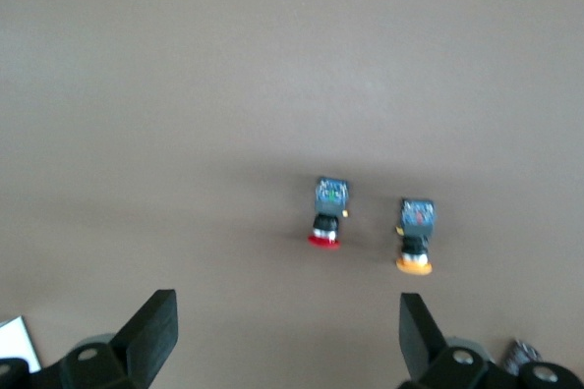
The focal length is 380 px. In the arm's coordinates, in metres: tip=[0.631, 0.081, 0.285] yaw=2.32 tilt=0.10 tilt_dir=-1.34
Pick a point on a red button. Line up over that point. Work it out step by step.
Red button: pixel (327, 212)
Spot straight below the gripper: (325, 201)
Gap right in the image ≈ 0.003 m
Gap up in the image ≈ -0.013 m
Image right, in the arm's axes = (cos(yaw), sin(yaw)) = (cos(2.32), sin(2.32)) = (-0.681, 0.732)
Image up, in the arm's axes = (-sin(yaw), cos(yaw)) = (-0.732, -0.681)
Move = gap right · image right + gap up · image up = 0.003 · (-0.681, 0.732) + (-0.013) · (-0.732, -0.681) = (0.007, 0.011) m
Goal = tip + move = (0.631, 0.081) + (0.007, 0.011) = (0.638, 0.092) m
Length of the move = √(0.007² + 0.011²) = 0.013 m
Lined up already (within 0.02 m)? 0.013 < 0.02, so yes
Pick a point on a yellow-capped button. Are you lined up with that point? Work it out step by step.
Yellow-capped button: pixel (417, 235)
Spot straight below the gripper: (325, 201)
Gap right in the image ≈ 0.100 m
Gap up in the image ≈ -0.039 m
Image right, in the arm's axes = (cos(yaw), sin(yaw)) = (cos(2.32), sin(2.32)) = (-0.681, 0.732)
Image up, in the arm's axes = (-sin(yaw), cos(yaw)) = (-0.732, -0.681)
Move = gap right · image right + gap up · image up = 0.100 · (-0.681, 0.732) + (-0.039) · (-0.732, -0.681) = (-0.040, 0.100) m
Goal = tip + move = (0.631, 0.081) + (-0.040, 0.100) = (0.591, 0.181) m
Length of the move = √((-0.040)² + 0.100²) = 0.108 m
Lined up (within 0.02 m)? 0.108 ≥ 0.02, so no
